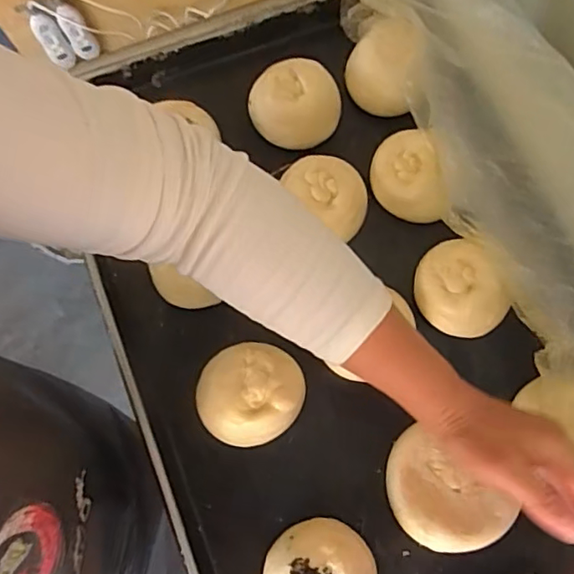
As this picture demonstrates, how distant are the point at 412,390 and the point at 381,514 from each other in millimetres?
145

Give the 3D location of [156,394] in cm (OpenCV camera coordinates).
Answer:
(-11.4, 9.6, 50.4)

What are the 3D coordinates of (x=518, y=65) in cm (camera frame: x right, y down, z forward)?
(19.3, -18.4, 45.6)

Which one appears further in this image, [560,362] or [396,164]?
[396,164]

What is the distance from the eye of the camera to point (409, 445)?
414 mm

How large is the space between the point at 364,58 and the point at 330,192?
14.1 centimetres

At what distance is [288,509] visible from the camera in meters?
0.455

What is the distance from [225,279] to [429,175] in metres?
0.212

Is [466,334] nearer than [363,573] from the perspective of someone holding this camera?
No

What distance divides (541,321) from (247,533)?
29.4cm

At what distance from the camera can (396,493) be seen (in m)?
0.399

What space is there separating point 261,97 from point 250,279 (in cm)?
24.1

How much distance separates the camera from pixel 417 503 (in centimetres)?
39.1

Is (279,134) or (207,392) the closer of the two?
(207,392)

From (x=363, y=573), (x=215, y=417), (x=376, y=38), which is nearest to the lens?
(x=363, y=573)

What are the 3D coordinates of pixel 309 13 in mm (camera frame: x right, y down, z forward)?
(24, -268, 573)

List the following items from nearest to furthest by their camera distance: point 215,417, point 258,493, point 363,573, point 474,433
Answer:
point 474,433, point 363,573, point 215,417, point 258,493

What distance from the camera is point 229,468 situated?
47.8 cm

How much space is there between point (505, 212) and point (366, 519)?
266 mm

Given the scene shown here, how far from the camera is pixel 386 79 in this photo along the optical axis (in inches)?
19.69

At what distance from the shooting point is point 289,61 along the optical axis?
1.721 ft

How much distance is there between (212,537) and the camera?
454 mm

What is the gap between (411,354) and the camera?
0.348m
